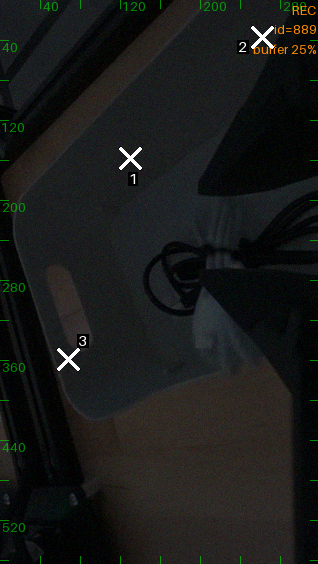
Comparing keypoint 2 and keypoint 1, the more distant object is keypoint 1.
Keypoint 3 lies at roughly 8.1 inches from the camera.
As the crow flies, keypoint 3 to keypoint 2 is 7.6 inches.
